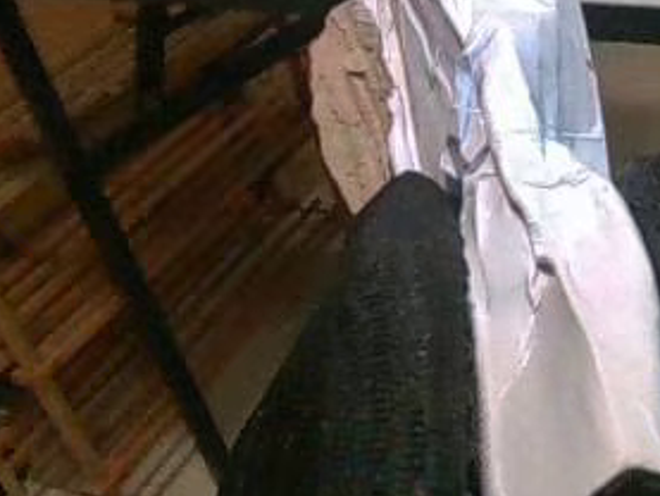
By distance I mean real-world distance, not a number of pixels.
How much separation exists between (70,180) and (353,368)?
0.928 meters

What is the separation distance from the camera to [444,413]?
0.207 feet

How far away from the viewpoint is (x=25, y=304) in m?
1.121

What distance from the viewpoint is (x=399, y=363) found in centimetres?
6.5

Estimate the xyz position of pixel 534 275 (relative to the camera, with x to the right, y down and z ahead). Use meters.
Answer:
(0.015, 0.002, 0.071)

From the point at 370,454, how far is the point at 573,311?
0.017 metres

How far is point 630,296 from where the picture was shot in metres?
0.067

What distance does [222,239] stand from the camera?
1447 millimetres

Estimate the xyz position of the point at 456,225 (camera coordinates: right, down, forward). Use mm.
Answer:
(11, -2, 82)

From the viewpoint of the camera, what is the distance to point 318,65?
0.465 ft

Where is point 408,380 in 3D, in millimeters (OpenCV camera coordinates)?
(5, 9, 64)

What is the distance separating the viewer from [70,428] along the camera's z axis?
3.573ft

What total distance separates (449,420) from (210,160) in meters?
1.288

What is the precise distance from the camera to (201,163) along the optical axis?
1315 mm

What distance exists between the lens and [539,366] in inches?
2.63
